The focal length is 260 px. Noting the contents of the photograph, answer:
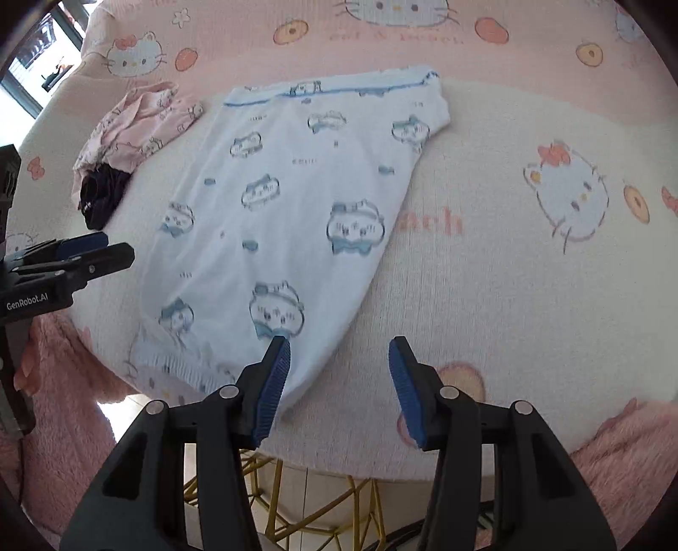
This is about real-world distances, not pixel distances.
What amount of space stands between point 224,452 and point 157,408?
2.7 centimetres

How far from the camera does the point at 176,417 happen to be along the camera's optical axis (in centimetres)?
6.0

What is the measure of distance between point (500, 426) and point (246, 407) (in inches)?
3.11

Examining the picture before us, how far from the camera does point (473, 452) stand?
50 mm

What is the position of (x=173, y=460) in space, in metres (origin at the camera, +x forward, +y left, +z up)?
(0.052, 0.048, -0.052)

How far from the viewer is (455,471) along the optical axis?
1.79 inches

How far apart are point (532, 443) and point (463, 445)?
0.081ft

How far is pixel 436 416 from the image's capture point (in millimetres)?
69

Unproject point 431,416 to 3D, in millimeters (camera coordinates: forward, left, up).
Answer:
(69, -29, -41)

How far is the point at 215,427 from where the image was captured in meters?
0.058

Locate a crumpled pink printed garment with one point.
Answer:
(139, 127)

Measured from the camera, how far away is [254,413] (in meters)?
0.066

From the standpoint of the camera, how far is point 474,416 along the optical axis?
0.207ft

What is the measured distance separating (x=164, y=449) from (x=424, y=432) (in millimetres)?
77

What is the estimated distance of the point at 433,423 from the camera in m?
0.067
